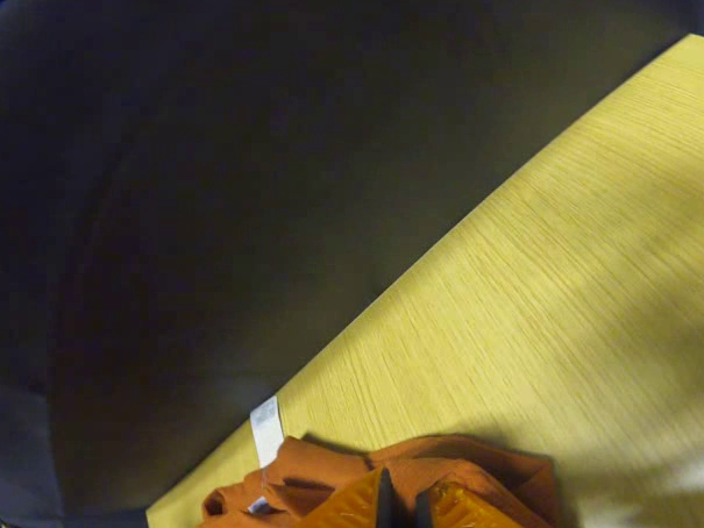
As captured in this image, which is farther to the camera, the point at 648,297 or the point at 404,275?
the point at 404,275

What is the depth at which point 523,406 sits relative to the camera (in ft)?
0.530

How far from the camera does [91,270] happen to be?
153 mm

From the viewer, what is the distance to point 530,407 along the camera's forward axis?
0.158m

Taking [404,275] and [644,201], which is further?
[404,275]

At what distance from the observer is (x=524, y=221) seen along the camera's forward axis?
220 mm

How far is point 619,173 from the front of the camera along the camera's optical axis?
182mm

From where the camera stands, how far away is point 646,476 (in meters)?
0.097

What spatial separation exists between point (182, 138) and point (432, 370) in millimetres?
195

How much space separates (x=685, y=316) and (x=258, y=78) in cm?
21.9

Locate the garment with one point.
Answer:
[354,471]

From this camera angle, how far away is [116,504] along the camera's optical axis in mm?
371

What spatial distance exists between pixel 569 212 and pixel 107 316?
275mm

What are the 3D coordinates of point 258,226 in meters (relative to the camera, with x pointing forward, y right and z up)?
(0.185, -0.047, 0.022)

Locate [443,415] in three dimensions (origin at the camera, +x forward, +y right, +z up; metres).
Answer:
(0.193, 0.051, -0.098)

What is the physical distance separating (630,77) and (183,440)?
21.34 inches

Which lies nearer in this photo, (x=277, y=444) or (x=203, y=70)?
(x=203, y=70)

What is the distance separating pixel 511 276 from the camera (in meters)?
0.208
